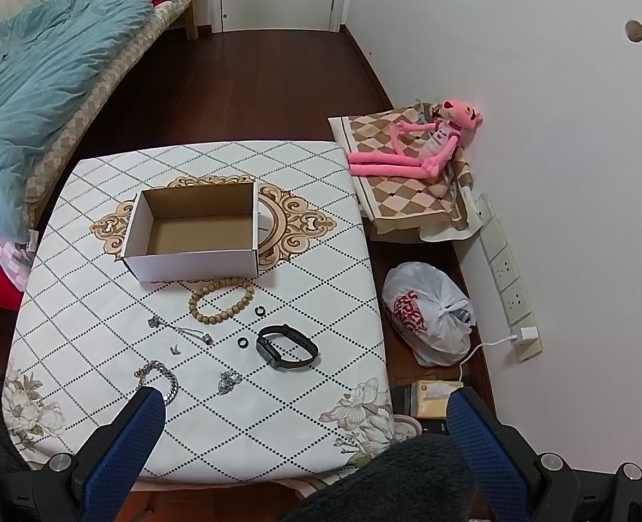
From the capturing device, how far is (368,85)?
1693 millimetres

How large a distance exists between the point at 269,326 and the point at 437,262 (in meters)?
0.744

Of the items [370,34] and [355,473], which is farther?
[370,34]

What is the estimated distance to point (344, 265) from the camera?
49.6 centimetres

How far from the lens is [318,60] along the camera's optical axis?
181.4 cm

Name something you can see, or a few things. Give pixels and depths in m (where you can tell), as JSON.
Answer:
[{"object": "silver chain bracelet", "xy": [159, 378]}, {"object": "black watch band", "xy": [287, 347]}, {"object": "pink plush toy", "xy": [432, 165], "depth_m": 0.826}, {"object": "thin silver necklace", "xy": [179, 329]}, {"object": "small silver charm", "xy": [228, 382], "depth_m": 0.382}, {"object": "plastic bag", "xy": [429, 313], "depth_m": 0.768}]

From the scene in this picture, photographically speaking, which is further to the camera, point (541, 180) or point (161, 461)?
point (541, 180)

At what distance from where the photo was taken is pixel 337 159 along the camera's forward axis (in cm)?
62.1

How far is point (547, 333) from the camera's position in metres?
0.595

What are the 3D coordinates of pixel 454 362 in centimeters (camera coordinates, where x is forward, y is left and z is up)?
(84.6, -37.0, -27.1)

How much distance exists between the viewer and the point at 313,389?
0.395 m

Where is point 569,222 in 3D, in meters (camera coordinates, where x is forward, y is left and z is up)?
(0.536, -0.495, 0.090)

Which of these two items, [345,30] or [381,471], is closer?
[381,471]

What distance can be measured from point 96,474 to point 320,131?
147.5 cm

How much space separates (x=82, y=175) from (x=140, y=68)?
167.6 centimetres

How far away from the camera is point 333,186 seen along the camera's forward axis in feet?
1.908

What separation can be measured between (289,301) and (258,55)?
1920mm

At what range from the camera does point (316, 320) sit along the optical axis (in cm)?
44.5
